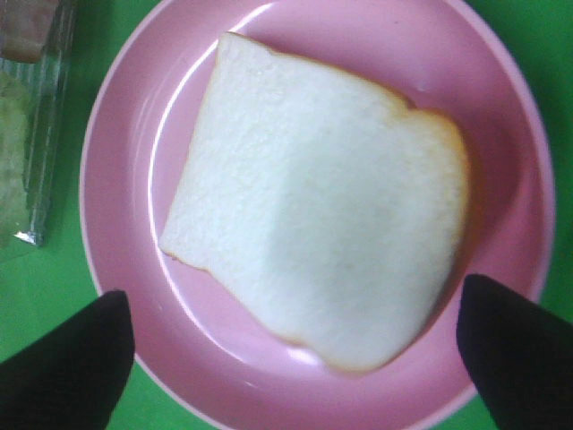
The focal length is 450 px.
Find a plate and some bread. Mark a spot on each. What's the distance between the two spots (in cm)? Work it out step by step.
Plate: pixel (431, 49), depth ≈ 17.2 cm
Bread: pixel (323, 193), depth ≈ 17.8 cm
Gap across the image ≈ 6.8 cm
Depth gap = 17.8 - 17.2 = 0.6 cm
Total distance = sqrt(gap across the image^2 + depth gap^2) = sqrt(6.8^2 + 0.6^2) = 6.8 cm
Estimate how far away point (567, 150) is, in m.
0.168
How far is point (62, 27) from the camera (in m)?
0.247
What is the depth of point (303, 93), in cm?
18.2
